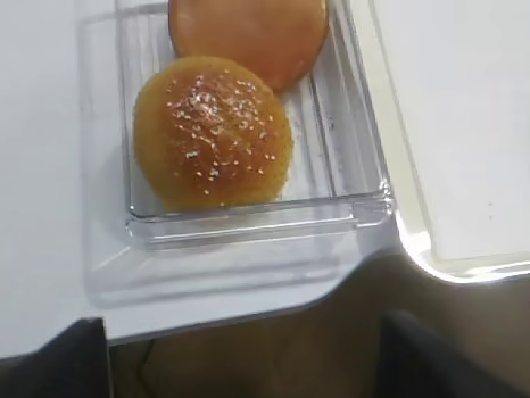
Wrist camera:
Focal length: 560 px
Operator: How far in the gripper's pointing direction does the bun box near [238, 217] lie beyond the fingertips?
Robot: 16.4 cm
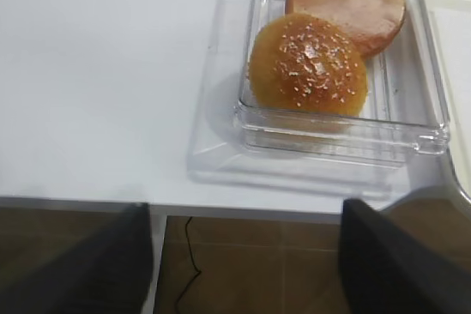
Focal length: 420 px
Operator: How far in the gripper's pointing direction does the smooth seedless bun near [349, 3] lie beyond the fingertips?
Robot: 25.8 cm
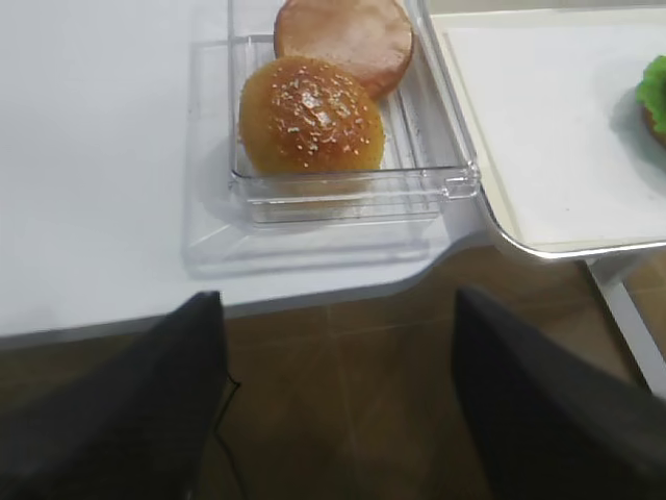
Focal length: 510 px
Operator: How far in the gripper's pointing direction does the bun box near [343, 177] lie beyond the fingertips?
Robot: 15.5 cm
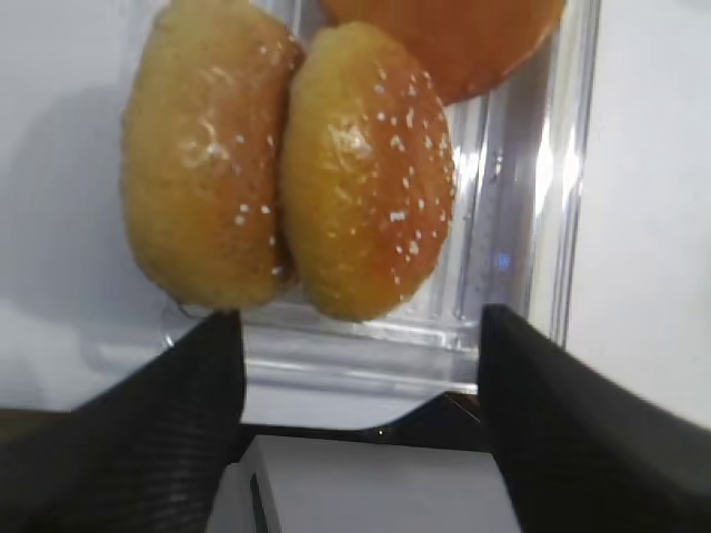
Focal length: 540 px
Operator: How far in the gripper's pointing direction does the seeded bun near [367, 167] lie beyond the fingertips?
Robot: 4.2 cm
